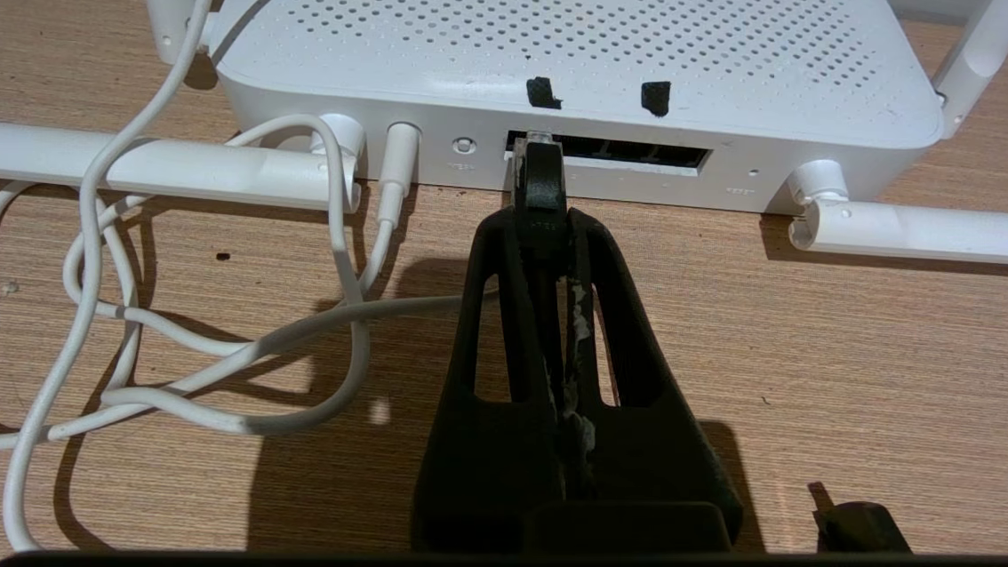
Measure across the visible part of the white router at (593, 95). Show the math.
Physical size ≈ 21.6 cm
Edge pixels: (228, 95), (979, 95)
Apparent size = 979 − 228 = 751 px
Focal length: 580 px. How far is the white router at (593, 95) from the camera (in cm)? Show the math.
Distance = focal length × physical size / apparent size = 580 × 21.6 / 751 = 16.7 cm
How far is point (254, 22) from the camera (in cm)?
15.2
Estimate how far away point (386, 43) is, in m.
0.152
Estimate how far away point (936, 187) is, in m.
0.192
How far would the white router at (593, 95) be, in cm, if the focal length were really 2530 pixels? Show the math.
Distance = focal length × physical size / apparent size = 2530 × 21.6 / 751 = 72.8 cm
